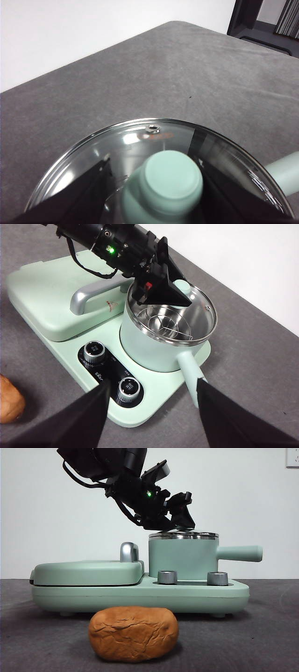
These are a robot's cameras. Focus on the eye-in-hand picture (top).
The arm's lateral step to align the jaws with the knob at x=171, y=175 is 9 mm to the right.
